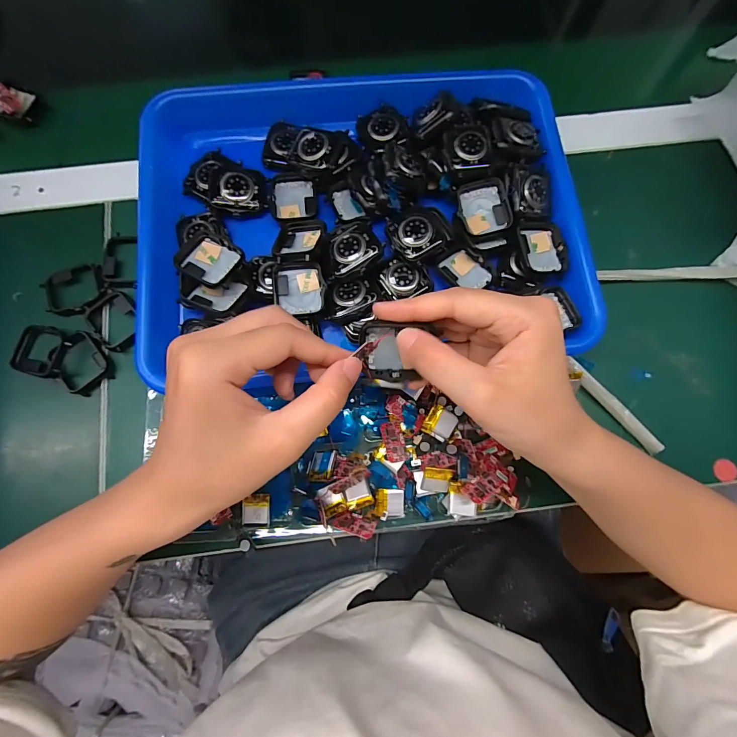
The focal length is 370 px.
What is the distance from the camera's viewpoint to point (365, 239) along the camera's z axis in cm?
26.8

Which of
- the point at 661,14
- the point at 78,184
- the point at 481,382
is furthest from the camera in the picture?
the point at 661,14

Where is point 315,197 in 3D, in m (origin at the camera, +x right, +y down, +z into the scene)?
(-0.042, -0.137, 0.298)

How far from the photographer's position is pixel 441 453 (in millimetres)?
259

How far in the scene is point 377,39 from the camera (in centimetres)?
177.2

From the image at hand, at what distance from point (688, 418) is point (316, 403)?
0.301 meters

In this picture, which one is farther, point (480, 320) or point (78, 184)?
point (78, 184)

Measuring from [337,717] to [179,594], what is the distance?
0.682 m

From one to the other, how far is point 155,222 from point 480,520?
0.319 meters

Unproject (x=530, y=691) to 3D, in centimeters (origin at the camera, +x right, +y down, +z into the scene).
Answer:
(9.6, 19.1, 22.0)

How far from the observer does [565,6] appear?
1.387 meters

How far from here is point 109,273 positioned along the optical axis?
0.298 meters

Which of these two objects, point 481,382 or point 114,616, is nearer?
point 481,382

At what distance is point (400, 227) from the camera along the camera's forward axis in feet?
0.906

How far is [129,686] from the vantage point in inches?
27.64

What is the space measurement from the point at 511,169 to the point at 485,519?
260 mm

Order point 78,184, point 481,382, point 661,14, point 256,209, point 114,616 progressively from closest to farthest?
point 481,382 → point 256,209 → point 78,184 → point 114,616 → point 661,14

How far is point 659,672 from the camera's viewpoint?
0.713ft

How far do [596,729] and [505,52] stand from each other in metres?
2.179

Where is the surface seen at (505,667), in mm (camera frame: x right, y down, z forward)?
(87, 190, 236)

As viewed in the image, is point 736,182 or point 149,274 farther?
point 736,182

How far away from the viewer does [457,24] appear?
161.9 cm

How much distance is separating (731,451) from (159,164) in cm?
49.1
